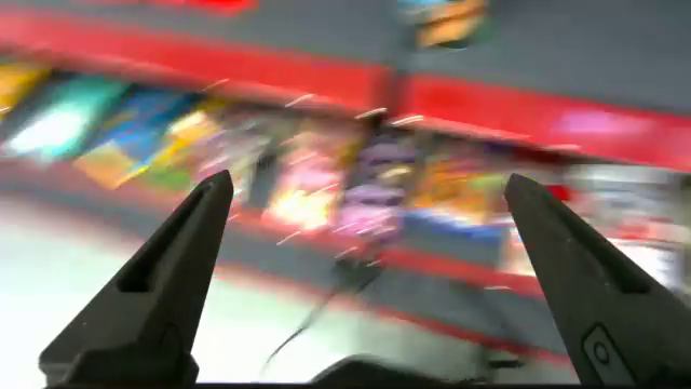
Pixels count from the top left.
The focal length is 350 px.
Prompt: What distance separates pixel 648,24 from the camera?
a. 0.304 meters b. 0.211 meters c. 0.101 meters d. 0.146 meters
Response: a

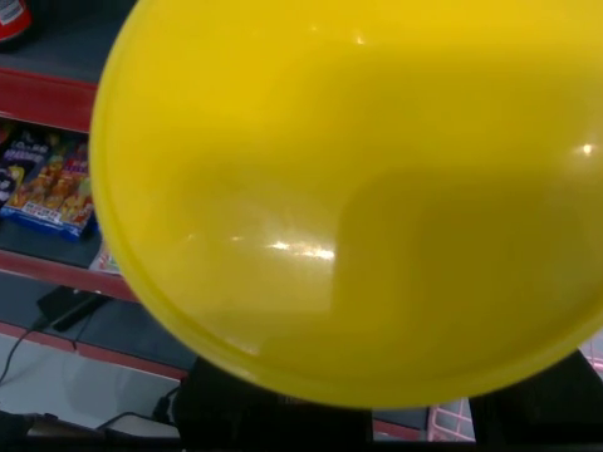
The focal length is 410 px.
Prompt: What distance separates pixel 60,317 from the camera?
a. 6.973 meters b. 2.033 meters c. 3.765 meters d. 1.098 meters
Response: d

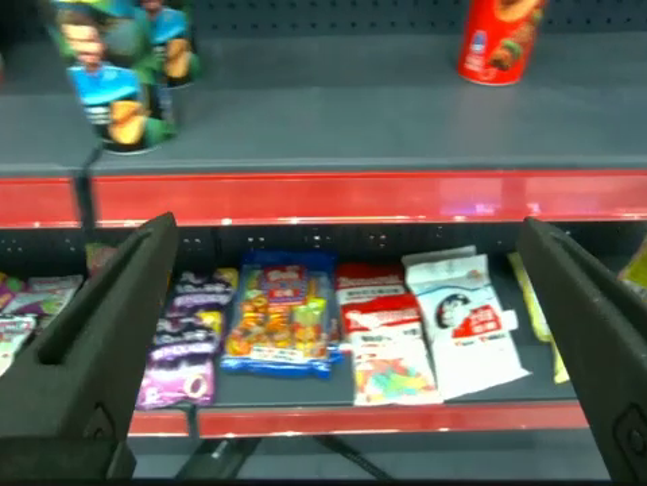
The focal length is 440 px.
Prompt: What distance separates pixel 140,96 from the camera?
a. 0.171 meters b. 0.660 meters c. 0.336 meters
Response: c

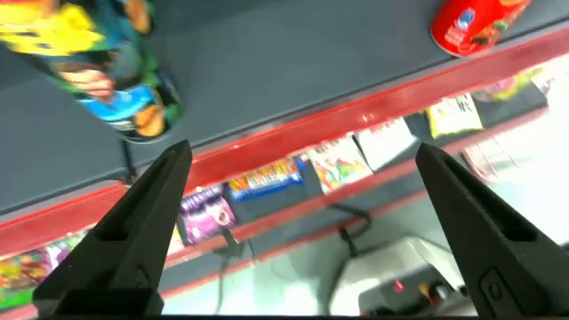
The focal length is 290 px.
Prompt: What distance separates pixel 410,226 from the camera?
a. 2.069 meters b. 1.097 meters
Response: b

